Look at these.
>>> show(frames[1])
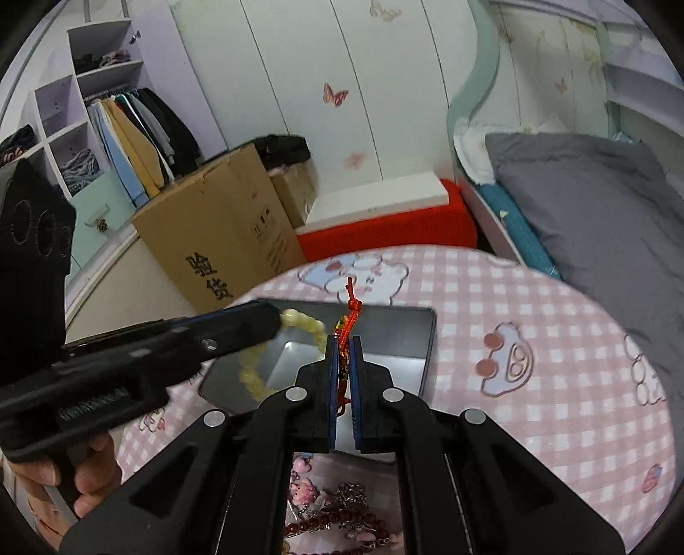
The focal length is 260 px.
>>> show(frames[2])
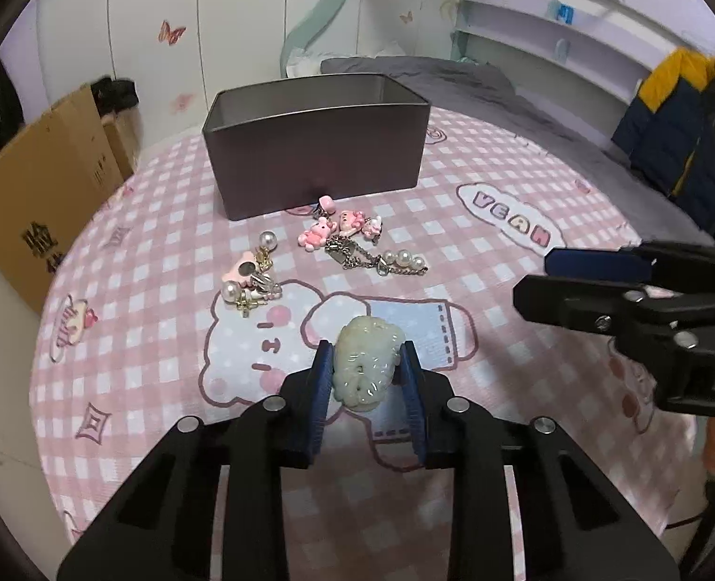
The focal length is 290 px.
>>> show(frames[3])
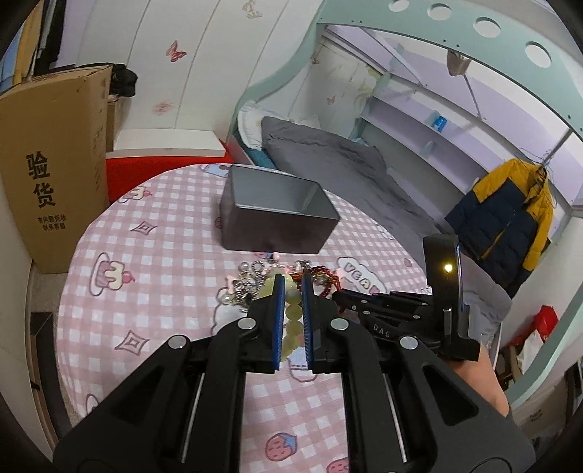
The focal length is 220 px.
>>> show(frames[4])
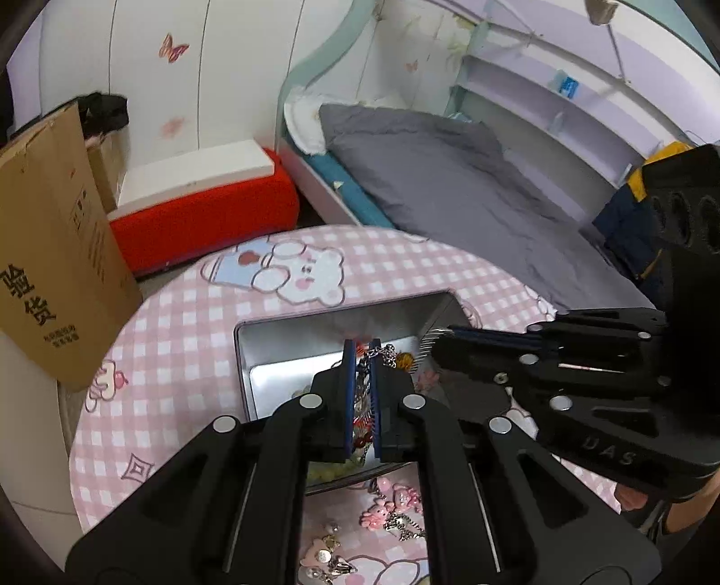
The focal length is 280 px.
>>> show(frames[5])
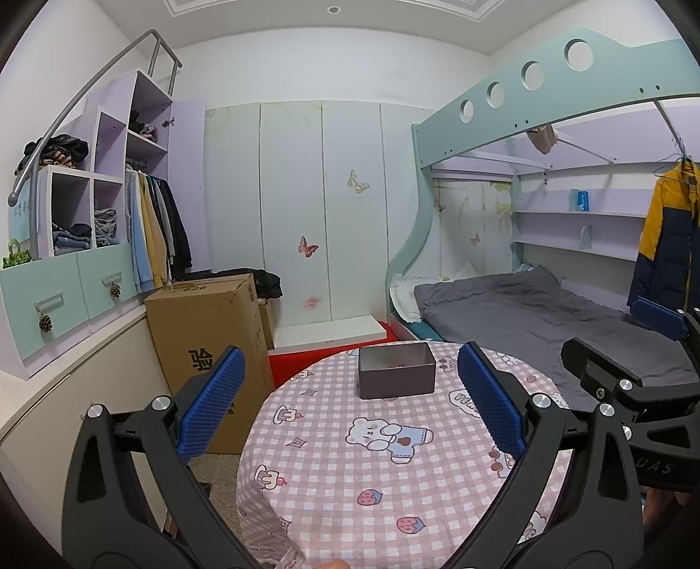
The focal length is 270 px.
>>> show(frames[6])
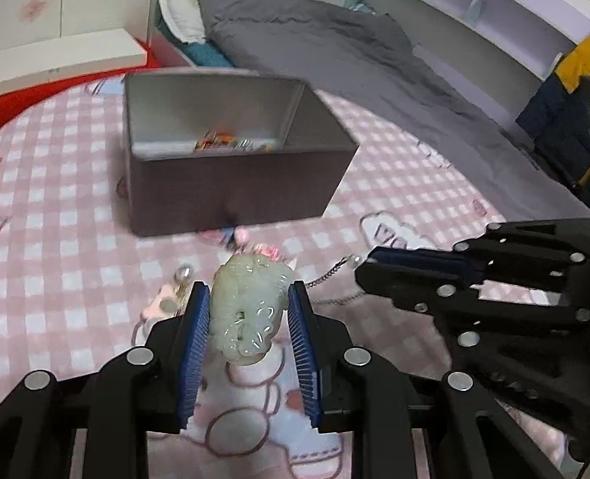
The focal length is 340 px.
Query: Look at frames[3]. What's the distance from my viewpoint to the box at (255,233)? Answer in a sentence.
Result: Measured from the camera, the box at (255,233) is 258 millimetres away.
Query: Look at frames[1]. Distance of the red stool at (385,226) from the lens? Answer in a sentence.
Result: In camera coordinates, the red stool at (385,226) has a depth of 1047 millimetres.
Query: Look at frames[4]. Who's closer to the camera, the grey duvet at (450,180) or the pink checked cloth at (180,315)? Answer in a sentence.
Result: Between the grey duvet at (450,180) and the pink checked cloth at (180,315), the one more in the foreground is the pink checked cloth.
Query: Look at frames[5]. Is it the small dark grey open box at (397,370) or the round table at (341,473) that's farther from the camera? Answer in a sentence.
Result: When the small dark grey open box at (397,370) and the round table at (341,473) are compared by camera distance, the farther is the small dark grey open box.
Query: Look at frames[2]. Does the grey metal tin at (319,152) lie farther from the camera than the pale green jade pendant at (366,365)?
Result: Yes.
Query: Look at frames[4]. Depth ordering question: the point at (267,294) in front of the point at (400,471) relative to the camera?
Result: No.
